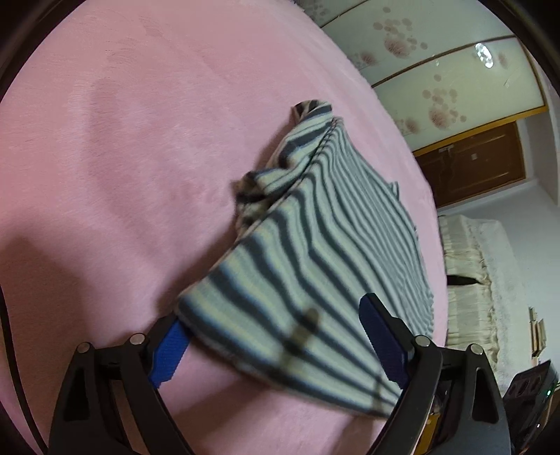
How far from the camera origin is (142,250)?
0.09 meters

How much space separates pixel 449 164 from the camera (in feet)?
6.53

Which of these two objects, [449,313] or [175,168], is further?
[449,313]

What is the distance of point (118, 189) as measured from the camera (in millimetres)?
82

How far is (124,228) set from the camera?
82 millimetres

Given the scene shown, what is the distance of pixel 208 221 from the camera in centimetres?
11.5

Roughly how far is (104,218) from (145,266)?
0.103ft

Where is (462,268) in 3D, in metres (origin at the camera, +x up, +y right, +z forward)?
(-0.215, 1.250, 1.069)

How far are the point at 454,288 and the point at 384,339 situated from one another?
1.46 metres

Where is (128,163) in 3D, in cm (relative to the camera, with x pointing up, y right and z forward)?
(3.9, -7.9, 8.7)

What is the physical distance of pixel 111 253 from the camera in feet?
0.25

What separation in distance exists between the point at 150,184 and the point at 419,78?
206.2cm

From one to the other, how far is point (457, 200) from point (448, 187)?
28.3 centimetres

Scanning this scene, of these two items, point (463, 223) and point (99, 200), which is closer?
point (99, 200)

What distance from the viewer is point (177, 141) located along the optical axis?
0.11 metres

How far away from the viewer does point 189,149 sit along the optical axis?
0.373 feet

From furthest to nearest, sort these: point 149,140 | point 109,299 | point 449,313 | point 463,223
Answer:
point 463,223 → point 449,313 → point 149,140 → point 109,299
